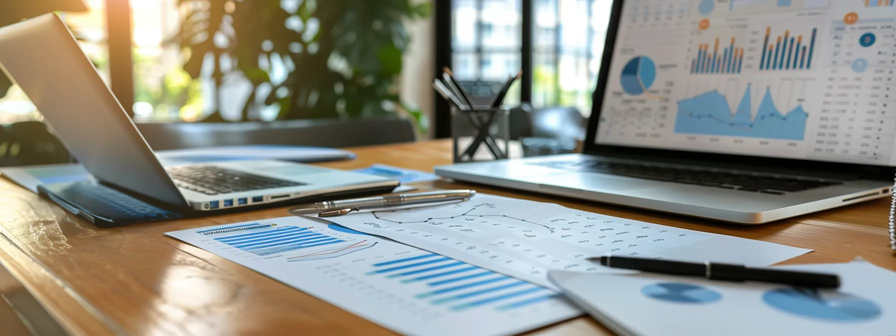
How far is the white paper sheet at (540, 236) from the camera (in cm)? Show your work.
Edge pixels: (328, 218), (808, 251)
Real span across the view ≈ 38.8 cm
Span in pixels = √((808 - 328)² + (251 - 218)²) = 481 px
Focal length ≈ 640 px
Distance = focal length · real span / span in pixels = 640 · 38.8 / 481 = 51.6 cm
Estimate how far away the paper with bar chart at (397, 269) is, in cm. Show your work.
Edge pixels: (166, 233), (581, 313)
Real span across the view ≈ 26.6 cm
Span in pixels = √((581 - 166)² + (313 - 233)²) = 423 px
Distance = focal length · real span / span in pixels = 640 · 26.6 / 423 = 40.2 cm
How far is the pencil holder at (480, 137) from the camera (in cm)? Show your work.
Edge pixels: (451, 134), (509, 134)
Real span across the view ≈ 9.3 cm
Span in pixels = 509 - 451 = 58 px
Distance = focal length · real span / span in pixels = 640 · 9.3 / 58 = 102.6 cm
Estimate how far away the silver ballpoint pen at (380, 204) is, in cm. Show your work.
Edge pixels: (289, 212), (475, 193)
Real span across the view ≈ 19.1 cm
Span in pixels = √((475 - 289)² + (212 - 193)²) = 187 px
Distance = focal length · real span / span in pixels = 640 · 19.1 / 187 = 65.4 cm
